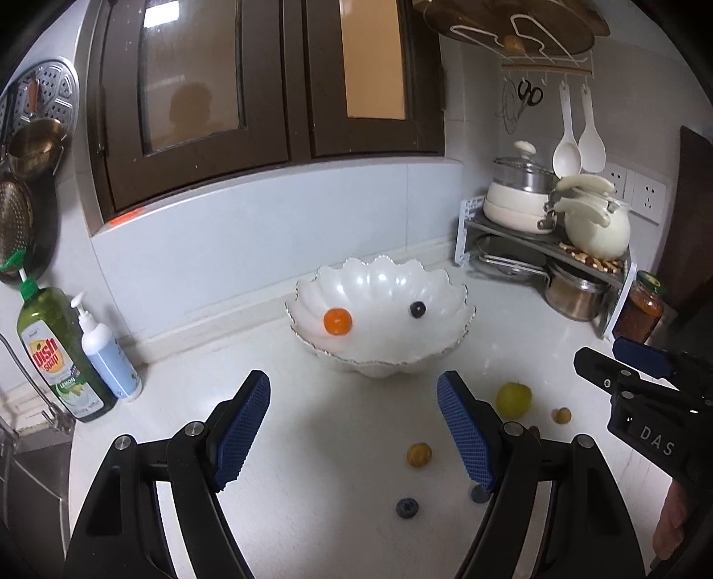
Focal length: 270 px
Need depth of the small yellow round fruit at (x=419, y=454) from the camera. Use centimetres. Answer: 24.9 centimetres
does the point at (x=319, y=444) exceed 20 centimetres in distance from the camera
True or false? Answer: true
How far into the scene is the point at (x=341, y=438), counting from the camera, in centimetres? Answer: 29.4 centimetres
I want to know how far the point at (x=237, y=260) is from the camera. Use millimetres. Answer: 427 millimetres
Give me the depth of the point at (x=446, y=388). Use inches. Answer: 4.1 inches
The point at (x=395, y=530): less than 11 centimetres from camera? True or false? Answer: false
